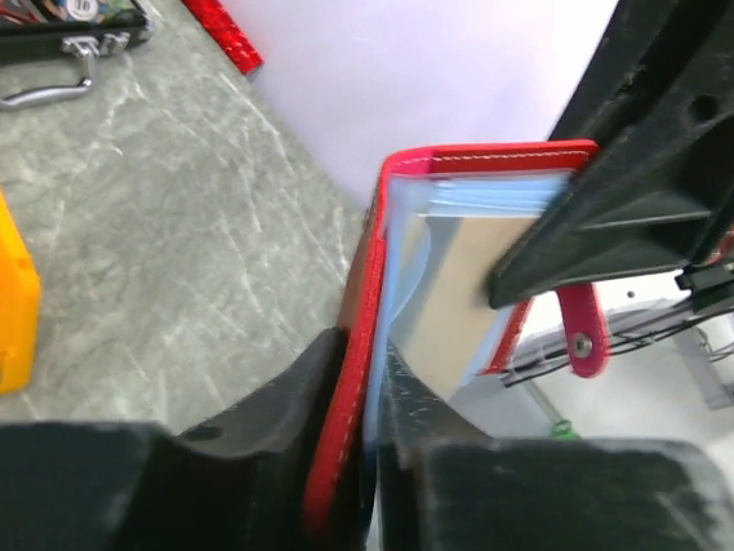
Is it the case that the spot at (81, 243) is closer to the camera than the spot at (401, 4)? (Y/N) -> Y
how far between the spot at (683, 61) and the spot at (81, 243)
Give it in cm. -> 40.6 centimeters
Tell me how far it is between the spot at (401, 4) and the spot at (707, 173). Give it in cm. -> 53.3 centimeters
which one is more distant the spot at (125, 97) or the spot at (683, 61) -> The spot at (125, 97)
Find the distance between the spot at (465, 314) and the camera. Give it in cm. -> 17.5 centimeters
